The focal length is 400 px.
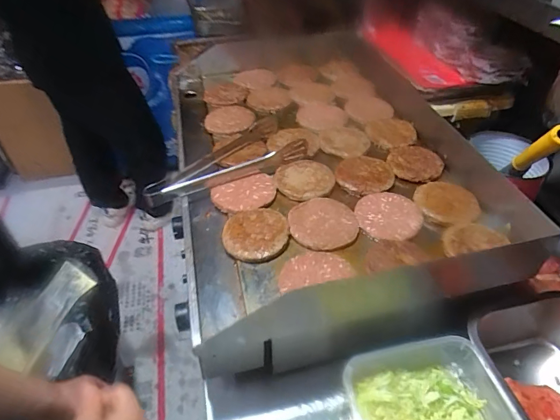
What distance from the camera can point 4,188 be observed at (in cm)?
183.3

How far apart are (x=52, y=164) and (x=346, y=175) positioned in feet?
5.266

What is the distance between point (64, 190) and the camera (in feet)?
6.071

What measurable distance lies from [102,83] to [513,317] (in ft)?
4.585

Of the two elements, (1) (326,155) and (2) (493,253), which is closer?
(2) (493,253)

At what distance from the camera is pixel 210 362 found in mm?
571

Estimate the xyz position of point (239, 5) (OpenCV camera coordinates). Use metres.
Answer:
(-0.124, -0.637, 1.214)

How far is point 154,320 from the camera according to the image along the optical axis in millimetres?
1478

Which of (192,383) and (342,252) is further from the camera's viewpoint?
(192,383)

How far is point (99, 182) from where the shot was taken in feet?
5.200

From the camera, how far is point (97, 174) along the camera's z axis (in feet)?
5.140

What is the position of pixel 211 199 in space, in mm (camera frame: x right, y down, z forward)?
(-109, -19, 653)

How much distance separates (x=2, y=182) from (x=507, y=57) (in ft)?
6.581

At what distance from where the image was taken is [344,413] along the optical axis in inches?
21.32

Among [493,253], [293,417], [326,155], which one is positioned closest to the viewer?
[493,253]

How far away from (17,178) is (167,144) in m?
0.713

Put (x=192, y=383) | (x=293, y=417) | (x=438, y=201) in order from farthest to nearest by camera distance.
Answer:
(x=192, y=383)
(x=438, y=201)
(x=293, y=417)

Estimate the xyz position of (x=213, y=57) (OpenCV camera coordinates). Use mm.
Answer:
(-158, -366, 940)

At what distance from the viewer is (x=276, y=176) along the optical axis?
0.674 metres

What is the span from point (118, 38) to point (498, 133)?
1.269 metres

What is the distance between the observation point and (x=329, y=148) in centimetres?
73.9

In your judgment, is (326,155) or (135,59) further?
(135,59)

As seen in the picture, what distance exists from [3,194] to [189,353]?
1.159m
